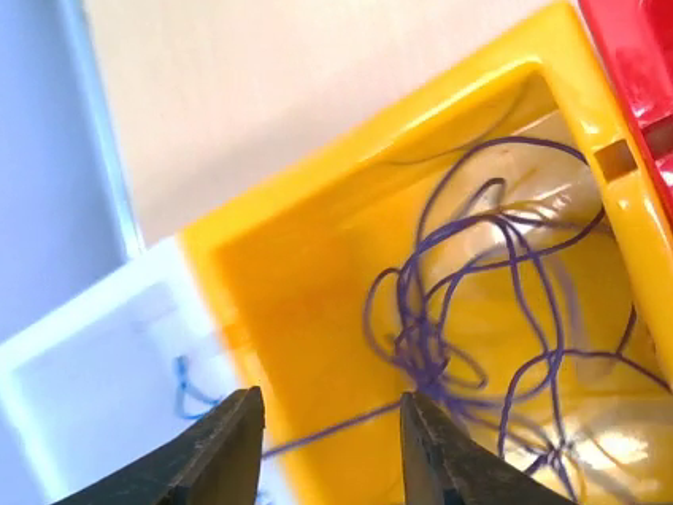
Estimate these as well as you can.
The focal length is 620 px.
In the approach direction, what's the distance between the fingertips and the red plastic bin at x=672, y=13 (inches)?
2.3in
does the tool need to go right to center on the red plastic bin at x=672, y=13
yes
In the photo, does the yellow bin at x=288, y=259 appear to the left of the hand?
yes
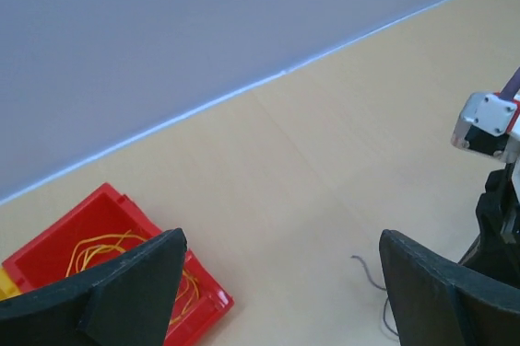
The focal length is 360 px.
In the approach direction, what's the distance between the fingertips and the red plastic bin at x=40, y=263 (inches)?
3.6in
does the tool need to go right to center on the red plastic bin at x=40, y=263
no
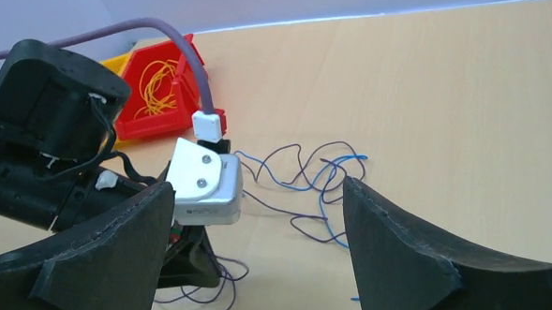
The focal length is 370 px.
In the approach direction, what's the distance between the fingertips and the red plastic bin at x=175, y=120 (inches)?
11.8in
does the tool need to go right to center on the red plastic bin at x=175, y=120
no
